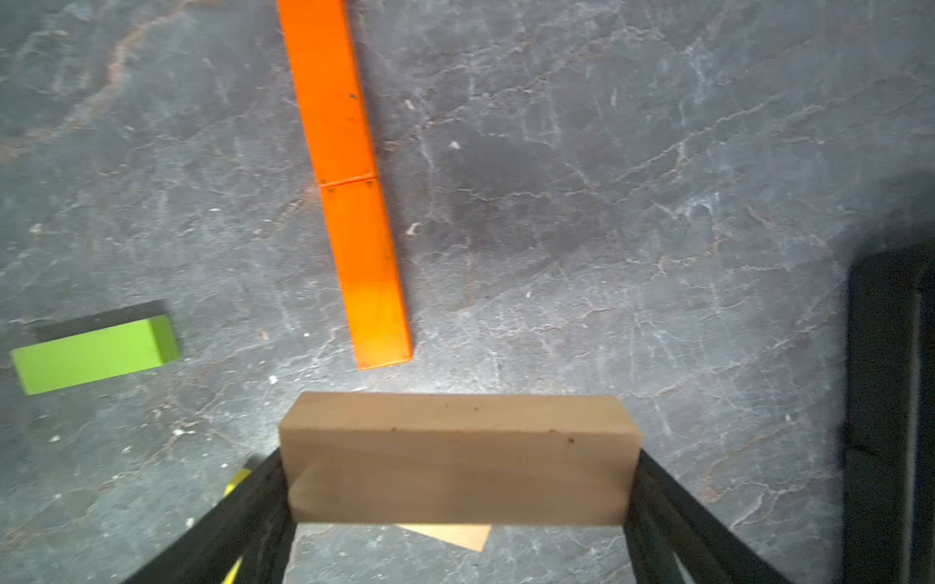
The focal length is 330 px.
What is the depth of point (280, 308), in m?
0.187
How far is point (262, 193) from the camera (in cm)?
18.0
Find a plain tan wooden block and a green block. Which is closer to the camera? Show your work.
Plain tan wooden block: at (384, 457), depth ≈ 8.2 cm
Green block: at (138, 345), depth ≈ 17.4 cm
Compare the depths: 8.2 < 17.4
Closer: plain tan wooden block
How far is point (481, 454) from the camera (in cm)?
8.2
